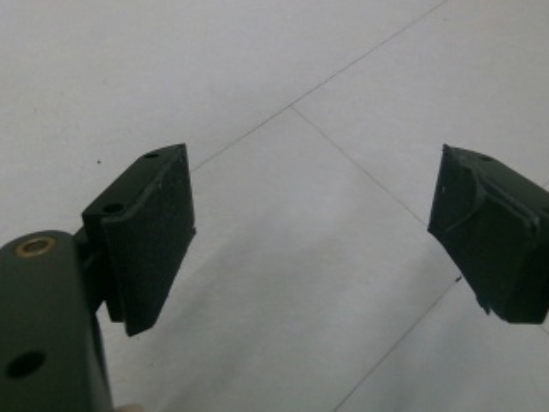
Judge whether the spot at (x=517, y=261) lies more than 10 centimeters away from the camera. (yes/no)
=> no
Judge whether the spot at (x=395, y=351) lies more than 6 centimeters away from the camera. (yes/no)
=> yes
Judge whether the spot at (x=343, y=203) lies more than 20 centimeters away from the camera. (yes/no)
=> no
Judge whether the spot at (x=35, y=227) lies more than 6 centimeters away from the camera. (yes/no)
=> yes
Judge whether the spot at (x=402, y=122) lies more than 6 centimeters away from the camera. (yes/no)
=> yes
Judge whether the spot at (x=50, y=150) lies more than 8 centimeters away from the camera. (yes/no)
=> yes
